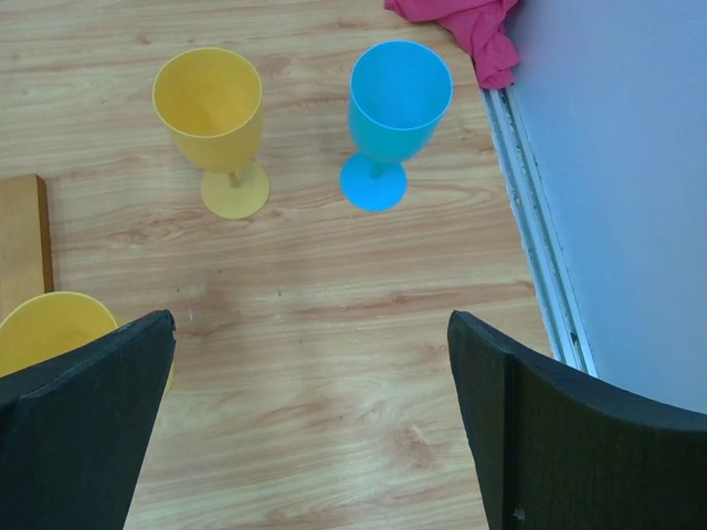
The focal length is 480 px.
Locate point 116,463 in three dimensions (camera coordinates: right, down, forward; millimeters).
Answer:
(-56, 47, 108)

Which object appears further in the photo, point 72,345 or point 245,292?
point 245,292

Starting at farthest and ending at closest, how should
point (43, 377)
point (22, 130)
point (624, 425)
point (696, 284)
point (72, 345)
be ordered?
1. point (22, 130)
2. point (696, 284)
3. point (72, 345)
4. point (43, 377)
5. point (624, 425)

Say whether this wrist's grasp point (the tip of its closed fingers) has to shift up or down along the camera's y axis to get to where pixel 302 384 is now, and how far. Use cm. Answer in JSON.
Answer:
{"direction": "down", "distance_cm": 9.7}

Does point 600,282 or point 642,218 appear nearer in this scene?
point 642,218

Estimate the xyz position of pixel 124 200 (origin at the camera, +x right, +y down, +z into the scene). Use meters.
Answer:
(-0.246, -0.069, 0.494)

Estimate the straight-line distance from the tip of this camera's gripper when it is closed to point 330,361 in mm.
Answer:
328

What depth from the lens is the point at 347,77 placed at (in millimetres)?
567

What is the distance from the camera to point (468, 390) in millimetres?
131

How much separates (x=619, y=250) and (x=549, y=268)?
0.301 feet

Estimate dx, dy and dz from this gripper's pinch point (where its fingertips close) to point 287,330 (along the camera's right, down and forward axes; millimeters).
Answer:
(-52, 47, 323)

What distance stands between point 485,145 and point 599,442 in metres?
0.530

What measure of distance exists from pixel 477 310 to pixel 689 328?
0.587 feet

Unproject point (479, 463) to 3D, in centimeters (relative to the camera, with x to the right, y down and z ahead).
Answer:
(3.3, 5.1, 12.4)

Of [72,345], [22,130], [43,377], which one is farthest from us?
[22,130]

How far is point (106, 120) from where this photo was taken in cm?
51.8

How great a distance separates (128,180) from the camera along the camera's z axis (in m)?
0.501

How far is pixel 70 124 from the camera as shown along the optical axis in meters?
0.512

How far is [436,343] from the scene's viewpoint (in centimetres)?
48.4

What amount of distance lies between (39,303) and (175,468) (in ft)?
0.689

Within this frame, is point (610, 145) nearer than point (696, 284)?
No

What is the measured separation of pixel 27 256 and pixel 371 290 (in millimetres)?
344

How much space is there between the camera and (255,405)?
1.470 ft

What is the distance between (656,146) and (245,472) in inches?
18.43

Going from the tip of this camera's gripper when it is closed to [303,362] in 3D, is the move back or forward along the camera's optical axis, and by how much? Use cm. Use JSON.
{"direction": "forward", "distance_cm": 31.6}

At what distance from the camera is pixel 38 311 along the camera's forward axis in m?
0.301

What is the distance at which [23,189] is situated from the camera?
1.524ft
